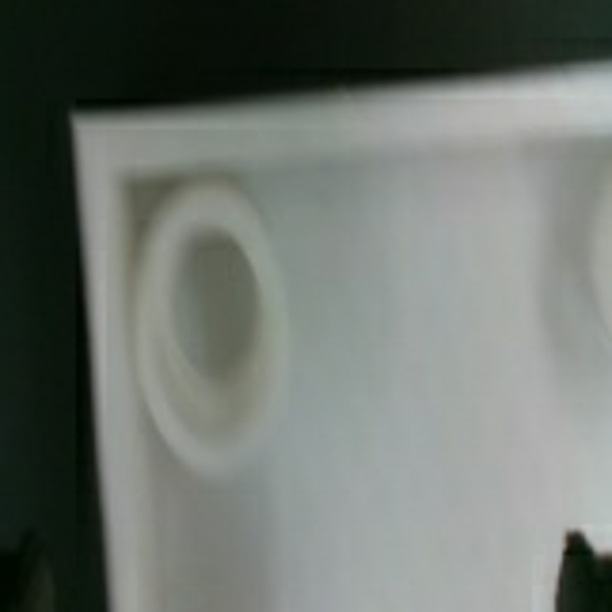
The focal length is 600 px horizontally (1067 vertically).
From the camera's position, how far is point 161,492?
15.7 centimetres

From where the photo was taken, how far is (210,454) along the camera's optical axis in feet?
0.492

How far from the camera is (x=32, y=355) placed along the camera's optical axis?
0.149 meters

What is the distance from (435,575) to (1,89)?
0.132m

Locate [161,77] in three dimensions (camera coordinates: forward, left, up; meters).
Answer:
(0.147, 0.036, 0.032)

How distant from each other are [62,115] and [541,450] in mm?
134

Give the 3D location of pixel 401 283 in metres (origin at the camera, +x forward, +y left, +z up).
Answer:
(0.159, -0.025, 0.003)

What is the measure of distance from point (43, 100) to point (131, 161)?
0.92 inches

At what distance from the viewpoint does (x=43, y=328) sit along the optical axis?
14.9cm

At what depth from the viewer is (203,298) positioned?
0.153 metres

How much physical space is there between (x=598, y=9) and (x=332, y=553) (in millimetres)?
105

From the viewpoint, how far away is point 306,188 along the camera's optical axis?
155mm

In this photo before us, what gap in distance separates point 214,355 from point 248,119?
0.035 m

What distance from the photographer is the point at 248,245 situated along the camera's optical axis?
150 mm

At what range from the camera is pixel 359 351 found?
160 millimetres

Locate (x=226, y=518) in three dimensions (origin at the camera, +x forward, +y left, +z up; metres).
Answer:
(0.160, 0.021, -0.032)

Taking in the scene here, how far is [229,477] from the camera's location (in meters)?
0.159

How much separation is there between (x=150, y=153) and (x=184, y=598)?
67mm
